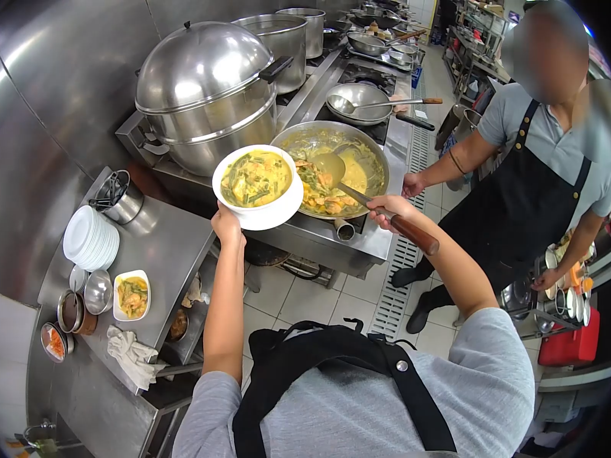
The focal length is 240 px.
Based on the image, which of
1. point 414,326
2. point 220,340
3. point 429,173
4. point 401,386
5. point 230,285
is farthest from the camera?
point 414,326

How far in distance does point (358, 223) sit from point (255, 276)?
910 millimetres

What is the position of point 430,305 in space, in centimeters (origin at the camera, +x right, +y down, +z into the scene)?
(82.0, 48.7, 131.0)

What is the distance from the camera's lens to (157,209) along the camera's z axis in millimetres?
693

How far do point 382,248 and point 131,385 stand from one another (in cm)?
86.1

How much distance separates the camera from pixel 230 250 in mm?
431

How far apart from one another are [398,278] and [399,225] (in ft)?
3.902

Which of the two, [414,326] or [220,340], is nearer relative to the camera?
[220,340]

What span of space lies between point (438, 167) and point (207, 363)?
2.899 feet

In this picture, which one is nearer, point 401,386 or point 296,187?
point 401,386

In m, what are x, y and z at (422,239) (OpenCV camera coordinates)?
(0.188, 0.016, 0.343)

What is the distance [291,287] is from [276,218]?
3.323 feet

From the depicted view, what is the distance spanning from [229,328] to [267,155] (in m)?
0.364

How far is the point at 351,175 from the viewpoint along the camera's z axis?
0.741 metres

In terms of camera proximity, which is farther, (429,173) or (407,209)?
(429,173)

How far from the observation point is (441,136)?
1.829 m

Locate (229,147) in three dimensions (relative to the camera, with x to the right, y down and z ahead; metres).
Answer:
(-0.220, -0.240, 0.634)

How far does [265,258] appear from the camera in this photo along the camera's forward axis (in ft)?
4.174

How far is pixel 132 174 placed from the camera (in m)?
0.775

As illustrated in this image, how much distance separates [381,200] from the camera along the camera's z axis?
0.449m

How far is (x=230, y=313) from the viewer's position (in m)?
0.387

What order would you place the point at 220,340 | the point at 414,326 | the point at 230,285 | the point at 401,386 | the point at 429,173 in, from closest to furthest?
the point at 401,386 → the point at 220,340 → the point at 230,285 → the point at 429,173 → the point at 414,326

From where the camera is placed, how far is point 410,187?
2.855 ft
